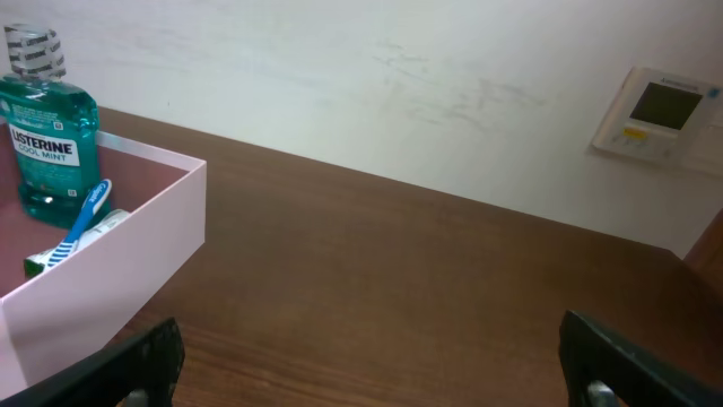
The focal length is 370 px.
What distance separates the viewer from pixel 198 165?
32.3 cm

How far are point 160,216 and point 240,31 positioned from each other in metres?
0.377

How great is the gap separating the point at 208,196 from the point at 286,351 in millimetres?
242

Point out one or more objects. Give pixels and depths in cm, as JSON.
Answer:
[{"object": "white wall thermostat", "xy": [659, 114], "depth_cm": 53.1}]

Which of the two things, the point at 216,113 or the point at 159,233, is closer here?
the point at 159,233

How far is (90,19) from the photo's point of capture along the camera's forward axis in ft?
1.834

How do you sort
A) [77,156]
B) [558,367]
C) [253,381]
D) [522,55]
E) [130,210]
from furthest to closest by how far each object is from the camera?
[522,55]
[130,210]
[77,156]
[253,381]
[558,367]

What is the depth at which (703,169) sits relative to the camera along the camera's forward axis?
565mm

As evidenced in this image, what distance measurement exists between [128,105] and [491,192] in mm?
634

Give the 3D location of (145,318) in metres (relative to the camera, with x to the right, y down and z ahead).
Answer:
(-0.165, 0.090, 0.281)

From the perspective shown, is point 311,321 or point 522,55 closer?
point 311,321

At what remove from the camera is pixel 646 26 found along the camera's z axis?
0.491 m

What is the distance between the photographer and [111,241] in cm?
23.5

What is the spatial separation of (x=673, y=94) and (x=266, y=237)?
0.594 metres

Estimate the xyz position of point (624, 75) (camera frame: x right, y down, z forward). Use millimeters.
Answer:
(381, -182, 520)

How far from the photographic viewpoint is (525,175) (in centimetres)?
60.3

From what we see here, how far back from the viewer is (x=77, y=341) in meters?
0.233

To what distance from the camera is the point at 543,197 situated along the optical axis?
61.8 cm
